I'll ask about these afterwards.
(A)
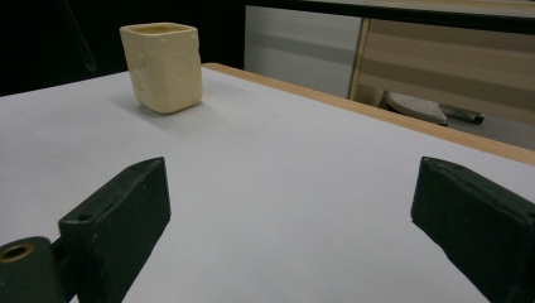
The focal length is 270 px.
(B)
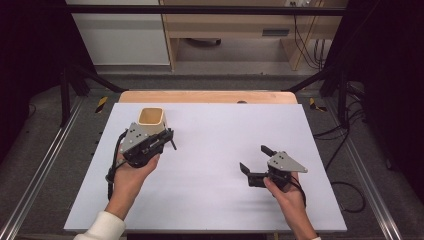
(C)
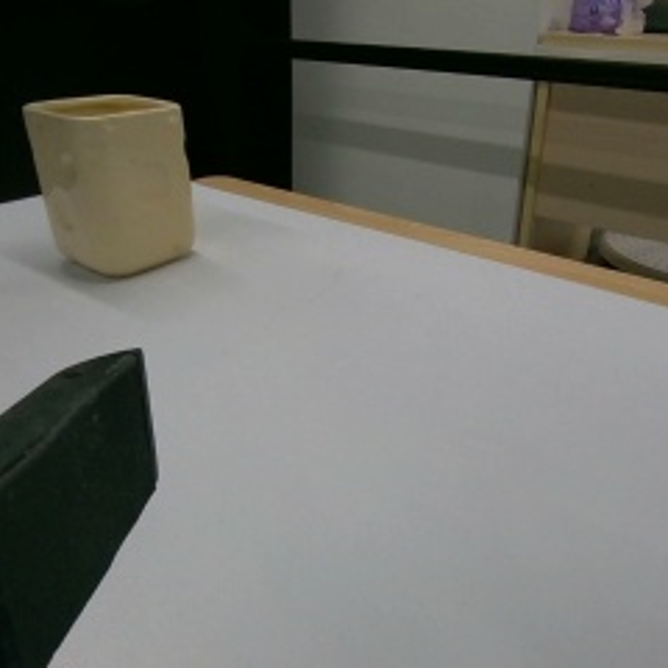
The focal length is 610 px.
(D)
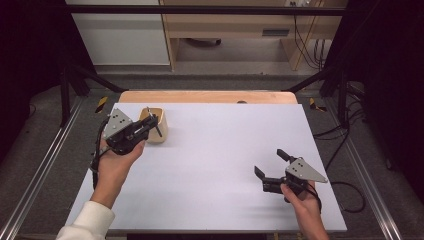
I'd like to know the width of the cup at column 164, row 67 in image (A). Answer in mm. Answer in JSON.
{"result_mm": 100}

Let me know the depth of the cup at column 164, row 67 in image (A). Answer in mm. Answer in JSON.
{"result_mm": 355}

